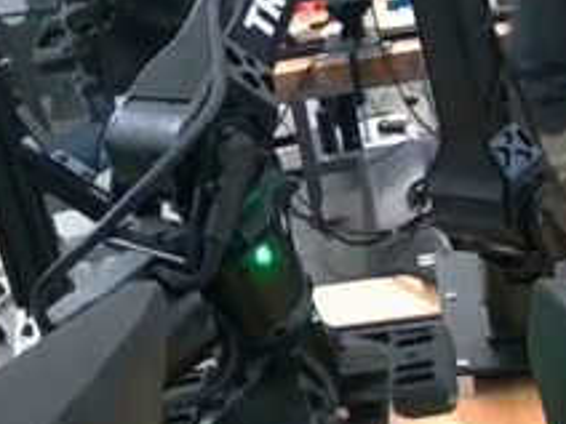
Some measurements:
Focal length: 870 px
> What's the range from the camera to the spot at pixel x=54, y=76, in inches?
73.9 in
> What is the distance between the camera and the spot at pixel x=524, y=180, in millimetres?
582 mm
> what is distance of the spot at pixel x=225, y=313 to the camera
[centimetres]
42.3 cm
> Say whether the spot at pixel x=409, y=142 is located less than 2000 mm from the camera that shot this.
No
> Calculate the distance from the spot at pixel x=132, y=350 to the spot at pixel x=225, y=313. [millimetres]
342 mm
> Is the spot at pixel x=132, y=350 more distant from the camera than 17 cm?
No
